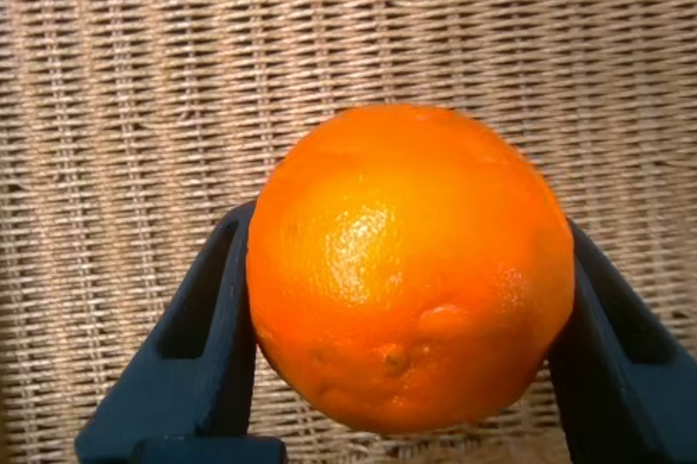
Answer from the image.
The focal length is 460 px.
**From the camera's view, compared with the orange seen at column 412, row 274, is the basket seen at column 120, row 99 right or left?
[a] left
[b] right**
[a] left

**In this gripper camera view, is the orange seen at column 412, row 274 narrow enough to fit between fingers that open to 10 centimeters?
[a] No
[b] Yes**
[b] Yes

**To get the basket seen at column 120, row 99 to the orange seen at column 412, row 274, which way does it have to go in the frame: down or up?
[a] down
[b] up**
[a] down

